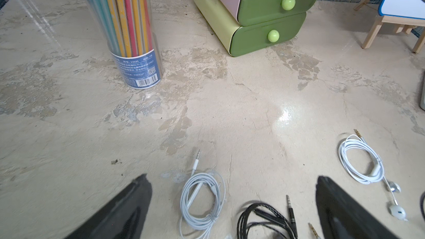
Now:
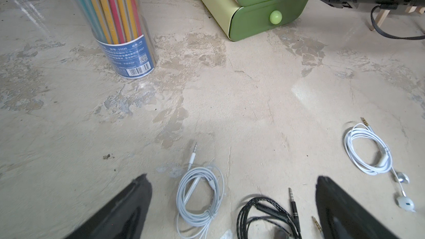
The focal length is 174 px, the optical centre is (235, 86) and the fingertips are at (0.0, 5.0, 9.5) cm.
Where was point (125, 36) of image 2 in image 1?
[138, 50]
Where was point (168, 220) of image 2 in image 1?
[171, 224]
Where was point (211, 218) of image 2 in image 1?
[213, 222]
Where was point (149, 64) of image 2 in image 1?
[156, 75]
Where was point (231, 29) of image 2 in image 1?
[232, 45]
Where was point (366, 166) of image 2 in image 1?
[359, 176]
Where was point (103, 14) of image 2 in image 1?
[121, 31]
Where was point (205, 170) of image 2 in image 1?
[207, 176]
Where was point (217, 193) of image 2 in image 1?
[219, 198]
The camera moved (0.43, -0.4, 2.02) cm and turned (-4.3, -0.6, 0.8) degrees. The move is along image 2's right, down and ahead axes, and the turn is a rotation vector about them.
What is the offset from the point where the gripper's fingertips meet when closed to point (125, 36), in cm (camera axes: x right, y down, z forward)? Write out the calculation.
Same point in image 1: (138, 50)
Lens distortion: small
With the camera's turn undone = (138, 50) rotated by (4.3, 0.6, -0.8) degrees = (138, 38)
Parallax in x = 138 - 125 = 13 px
Pixels from centre = 138 - 235 = -97 px
Depth = (focal length * move right - pixels from centre * move ahead) / parallax = (174 * 0.43 - (-97) * 2.02) / 13 = (74.82 - (-195.94)) / 13 = 270.76 / 13 = 20.8 cm
Right of the camera ≈ -13.1 cm
Down from the camera ≈ -5.6 cm
From the fingertips = (right, down, depth) - fingertips = (-13.1, -5.6, 20.8) - (0.0, 5.0, 9.5) = (-13.1, -10.6, 11.3) cm
Would closing now pinch that exact spot? no
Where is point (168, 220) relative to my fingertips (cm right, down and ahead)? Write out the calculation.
Same point in image 1: (171, 224)
Lens distortion: small
With the camera's turn undone = (171, 224) rotated by (4.3, 0.6, -0.8) degrees = (178, 204)
Parallax in y = 204 - 220 = -16 px
Pixels from centre = 204 - 86 = 118 px
Depth = (focal length * move down - pixels from centre * move ahead) / parallax = (174 * (-0.4) - 118 * 2.02) / (-16) = (-69.6 - 238.36) / (-16) = -307.96 / (-16) = 19.2 cm
Right of the camera ≈ -7.3 cm
Down from the camera ≈ 13.9 cm
From the fingertips = (right, down, depth) - fingertips = (-7.3, 13.9, 19.2) - (0.0, 5.0, 9.5) = (-7.3, 8.9, 9.7) cm
Would closing now pinch that exact spot? no
